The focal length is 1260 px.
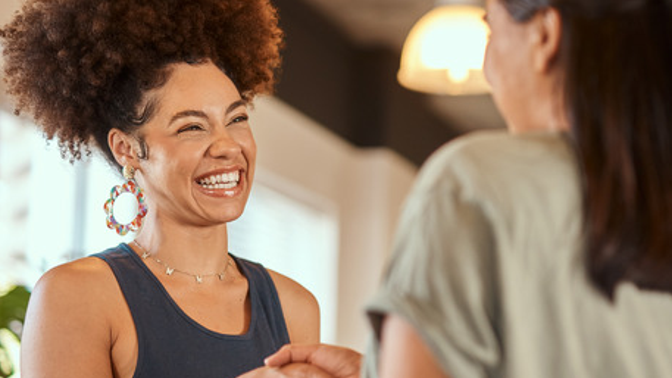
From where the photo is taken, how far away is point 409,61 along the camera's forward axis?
14.4 feet

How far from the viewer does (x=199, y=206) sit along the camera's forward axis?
1729mm

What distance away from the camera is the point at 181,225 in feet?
5.78

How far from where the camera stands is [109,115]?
1820 mm

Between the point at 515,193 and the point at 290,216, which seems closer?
the point at 515,193

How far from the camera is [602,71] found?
1049mm

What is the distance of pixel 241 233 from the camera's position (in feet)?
21.1

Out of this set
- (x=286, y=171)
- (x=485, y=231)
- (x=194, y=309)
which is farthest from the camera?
(x=286, y=171)

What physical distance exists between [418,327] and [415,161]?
24.7ft

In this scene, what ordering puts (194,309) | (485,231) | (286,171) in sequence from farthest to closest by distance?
1. (286,171)
2. (194,309)
3. (485,231)

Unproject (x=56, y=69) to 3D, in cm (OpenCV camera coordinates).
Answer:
(-40, -17, 185)

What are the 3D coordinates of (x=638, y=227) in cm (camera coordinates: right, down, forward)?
(24, 3, 101)

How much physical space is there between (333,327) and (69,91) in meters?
5.70

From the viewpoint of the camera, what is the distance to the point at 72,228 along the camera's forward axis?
16.5 feet

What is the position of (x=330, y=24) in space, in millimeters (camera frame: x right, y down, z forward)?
(-33, -939, 7214)

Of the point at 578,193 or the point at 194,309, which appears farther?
the point at 194,309

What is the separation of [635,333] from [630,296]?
3cm

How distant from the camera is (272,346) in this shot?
175 cm

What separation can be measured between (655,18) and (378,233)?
664cm

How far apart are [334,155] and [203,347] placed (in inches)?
228

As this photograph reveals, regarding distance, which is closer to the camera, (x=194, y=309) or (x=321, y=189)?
(x=194, y=309)

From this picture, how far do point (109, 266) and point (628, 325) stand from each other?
0.83 m

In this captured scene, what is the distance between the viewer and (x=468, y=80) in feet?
14.3
